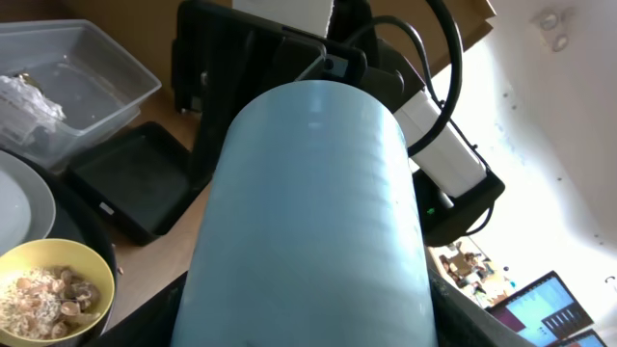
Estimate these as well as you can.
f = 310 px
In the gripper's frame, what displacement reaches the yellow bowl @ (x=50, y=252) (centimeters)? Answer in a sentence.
Using the gripper's own axes, the move from the fingertips to the yellow bowl @ (x=50, y=252) is 31.3cm left, 17.8cm down and 22.4cm forward.
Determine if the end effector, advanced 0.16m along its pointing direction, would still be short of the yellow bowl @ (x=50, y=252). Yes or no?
yes
